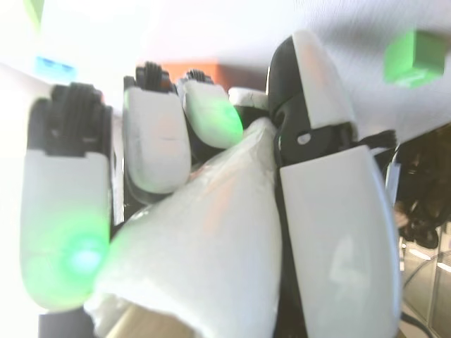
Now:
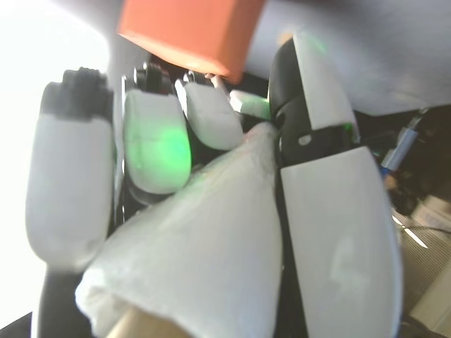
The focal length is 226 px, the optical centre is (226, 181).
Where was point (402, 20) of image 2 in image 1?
[348, 84]
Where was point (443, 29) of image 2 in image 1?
[382, 84]
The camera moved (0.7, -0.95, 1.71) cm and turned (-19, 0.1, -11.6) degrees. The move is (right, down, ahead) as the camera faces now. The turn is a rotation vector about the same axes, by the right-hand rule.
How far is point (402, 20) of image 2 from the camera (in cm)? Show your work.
In image 1: (348, 84)
Lens distortion: too large to triangulate
Estimated depth ≈ 19.6 cm
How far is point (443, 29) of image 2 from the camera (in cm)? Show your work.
In image 1: (382, 84)
Lens distortion: too large to triangulate
Estimated depth ≈ 18.5 cm
